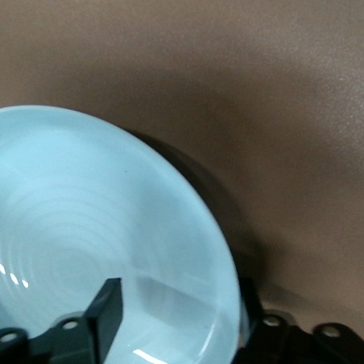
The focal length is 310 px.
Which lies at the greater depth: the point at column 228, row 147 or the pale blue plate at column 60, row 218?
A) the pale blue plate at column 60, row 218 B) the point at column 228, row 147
A
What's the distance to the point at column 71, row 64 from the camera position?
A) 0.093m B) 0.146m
B
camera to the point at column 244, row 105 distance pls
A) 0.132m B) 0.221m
A
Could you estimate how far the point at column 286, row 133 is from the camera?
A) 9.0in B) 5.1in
B
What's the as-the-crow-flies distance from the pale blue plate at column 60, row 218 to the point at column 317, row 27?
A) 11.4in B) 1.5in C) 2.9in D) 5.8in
D
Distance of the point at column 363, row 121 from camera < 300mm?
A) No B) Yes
B
